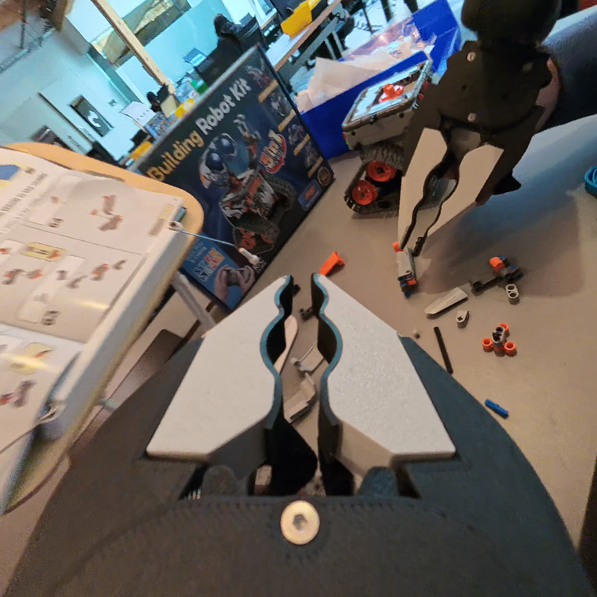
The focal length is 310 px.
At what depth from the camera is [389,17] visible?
312.7 centimetres

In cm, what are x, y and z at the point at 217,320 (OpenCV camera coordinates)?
(-13.4, 3.7, 51.0)

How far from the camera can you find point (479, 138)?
26.3 centimetres

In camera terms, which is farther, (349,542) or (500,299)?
(500,299)

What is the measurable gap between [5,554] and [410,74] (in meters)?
0.853

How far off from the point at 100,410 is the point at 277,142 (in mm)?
544

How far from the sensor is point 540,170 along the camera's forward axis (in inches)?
13.09

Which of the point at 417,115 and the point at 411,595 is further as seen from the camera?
the point at 417,115

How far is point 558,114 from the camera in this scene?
0.271 meters

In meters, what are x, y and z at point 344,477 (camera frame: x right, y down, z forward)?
(0.038, 0.148, 0.247)

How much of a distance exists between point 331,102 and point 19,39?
24.658 feet

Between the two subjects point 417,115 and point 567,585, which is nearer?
point 567,585

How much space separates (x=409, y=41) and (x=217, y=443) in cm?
63.2

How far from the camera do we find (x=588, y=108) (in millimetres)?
269

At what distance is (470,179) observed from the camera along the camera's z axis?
25.5cm

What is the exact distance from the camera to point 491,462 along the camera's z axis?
0.195 feet

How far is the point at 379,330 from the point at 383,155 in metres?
0.350

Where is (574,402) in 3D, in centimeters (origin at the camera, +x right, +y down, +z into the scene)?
(18.4, 7.0, 19.8)

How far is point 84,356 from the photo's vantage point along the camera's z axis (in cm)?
22.8

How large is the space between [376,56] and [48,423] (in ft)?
2.078

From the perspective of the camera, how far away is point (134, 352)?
0.605 metres
